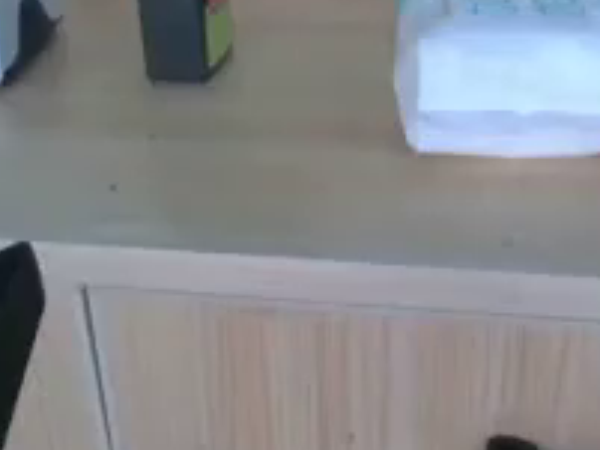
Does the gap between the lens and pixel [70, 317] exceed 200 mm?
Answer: Yes.
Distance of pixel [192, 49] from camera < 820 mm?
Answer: Yes.
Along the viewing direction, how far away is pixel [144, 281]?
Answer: 365 mm.
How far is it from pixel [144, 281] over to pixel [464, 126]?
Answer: 150 mm.
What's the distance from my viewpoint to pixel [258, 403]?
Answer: 379 mm.
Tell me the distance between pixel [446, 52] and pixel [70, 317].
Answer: 187 mm.
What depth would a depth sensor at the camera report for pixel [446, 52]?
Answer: 412 mm.
